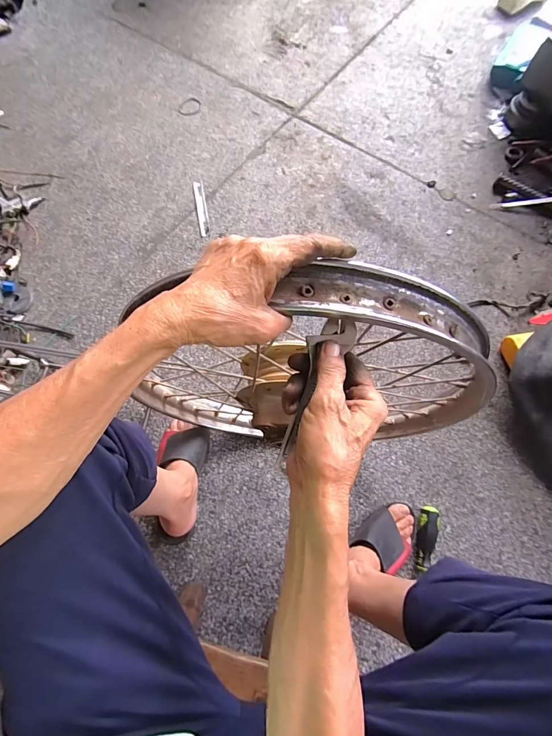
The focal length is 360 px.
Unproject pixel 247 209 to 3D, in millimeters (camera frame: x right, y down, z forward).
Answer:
(-72, -398, 905)

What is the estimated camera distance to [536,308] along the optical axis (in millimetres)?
830

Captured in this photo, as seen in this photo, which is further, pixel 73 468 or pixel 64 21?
pixel 64 21

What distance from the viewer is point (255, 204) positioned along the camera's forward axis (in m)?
0.913

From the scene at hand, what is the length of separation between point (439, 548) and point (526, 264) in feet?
2.260

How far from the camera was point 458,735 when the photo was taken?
270mm

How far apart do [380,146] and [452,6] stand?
0.711 m

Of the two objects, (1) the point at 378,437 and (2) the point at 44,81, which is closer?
(1) the point at 378,437

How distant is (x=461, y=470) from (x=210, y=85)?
4.008ft

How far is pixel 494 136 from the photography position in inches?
40.10

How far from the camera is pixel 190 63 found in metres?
1.086

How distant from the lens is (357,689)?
0.251 m

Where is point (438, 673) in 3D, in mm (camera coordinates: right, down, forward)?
(141, 265, 312)

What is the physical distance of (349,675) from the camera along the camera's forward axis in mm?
247

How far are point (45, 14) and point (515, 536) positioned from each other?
1.969 m

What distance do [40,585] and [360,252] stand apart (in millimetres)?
842

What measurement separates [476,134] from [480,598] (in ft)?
3.809

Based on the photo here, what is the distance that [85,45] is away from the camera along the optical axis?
3.678 ft

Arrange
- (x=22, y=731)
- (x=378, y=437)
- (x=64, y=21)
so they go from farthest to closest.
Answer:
(x=64, y=21), (x=378, y=437), (x=22, y=731)

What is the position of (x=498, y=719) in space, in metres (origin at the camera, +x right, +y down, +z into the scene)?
(0.164, 0.260, 0.266)

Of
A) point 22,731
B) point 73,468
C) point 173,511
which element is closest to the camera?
point 73,468

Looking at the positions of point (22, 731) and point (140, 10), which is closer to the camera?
point (22, 731)

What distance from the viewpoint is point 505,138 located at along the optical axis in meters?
1.012
